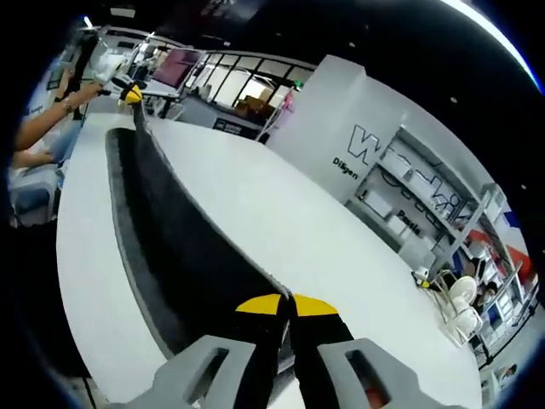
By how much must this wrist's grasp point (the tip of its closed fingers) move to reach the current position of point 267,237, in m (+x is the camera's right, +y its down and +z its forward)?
(-0.042, -0.002, 0.248)

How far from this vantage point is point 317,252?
43.5cm

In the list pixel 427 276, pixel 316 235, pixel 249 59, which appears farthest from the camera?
pixel 249 59

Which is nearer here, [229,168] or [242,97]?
[229,168]

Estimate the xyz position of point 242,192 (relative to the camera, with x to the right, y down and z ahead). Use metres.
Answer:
(-0.108, -0.051, 0.475)

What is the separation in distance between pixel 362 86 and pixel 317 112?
36.47 inches

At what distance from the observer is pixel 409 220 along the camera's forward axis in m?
2.202

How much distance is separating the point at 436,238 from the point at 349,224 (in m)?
2.369

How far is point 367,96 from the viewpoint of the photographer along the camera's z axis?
2.194m

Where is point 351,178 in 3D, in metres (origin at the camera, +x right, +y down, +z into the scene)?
(1.046, -0.507, 2.568)

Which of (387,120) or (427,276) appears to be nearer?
(427,276)

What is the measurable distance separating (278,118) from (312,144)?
0.692 meters

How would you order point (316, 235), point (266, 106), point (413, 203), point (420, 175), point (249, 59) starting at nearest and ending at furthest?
point (316, 235)
point (420, 175)
point (413, 203)
point (266, 106)
point (249, 59)

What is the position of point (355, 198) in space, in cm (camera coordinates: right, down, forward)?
(93.0, -17.5, 215.8)

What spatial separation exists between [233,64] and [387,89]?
4220mm

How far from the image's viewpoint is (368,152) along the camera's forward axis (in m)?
2.385

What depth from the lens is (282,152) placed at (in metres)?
2.900

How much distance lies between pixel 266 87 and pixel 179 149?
13.500ft

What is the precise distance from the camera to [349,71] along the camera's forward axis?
7.010 ft

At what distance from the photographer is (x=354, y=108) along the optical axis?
232.9cm

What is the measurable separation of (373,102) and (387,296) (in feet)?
9.376

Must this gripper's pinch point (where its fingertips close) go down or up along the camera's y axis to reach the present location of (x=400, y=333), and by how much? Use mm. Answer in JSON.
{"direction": "down", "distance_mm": 262}

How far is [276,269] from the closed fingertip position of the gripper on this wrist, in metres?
0.189

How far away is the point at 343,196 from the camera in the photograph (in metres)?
2.652

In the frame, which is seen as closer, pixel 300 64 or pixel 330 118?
pixel 330 118

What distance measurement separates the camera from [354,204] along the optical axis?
96.02 inches

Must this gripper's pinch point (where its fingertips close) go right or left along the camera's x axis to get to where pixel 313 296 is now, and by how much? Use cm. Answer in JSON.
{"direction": "right", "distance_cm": 4.6}
